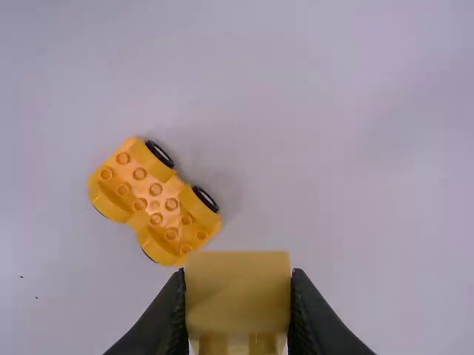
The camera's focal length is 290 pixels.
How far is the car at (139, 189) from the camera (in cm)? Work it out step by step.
True size ~ 9.0 cm
Edges: (108, 158), (199, 248)
Size in the image = sqrt((199 - 108)**2 + (248 - 158)**2) = 128 px
Distance = focal length * true size / size in the image = 290 * 9.0 / 128 = 20.4 cm
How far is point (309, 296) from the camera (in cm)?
7.3
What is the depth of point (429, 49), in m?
0.231
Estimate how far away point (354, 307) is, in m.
0.259
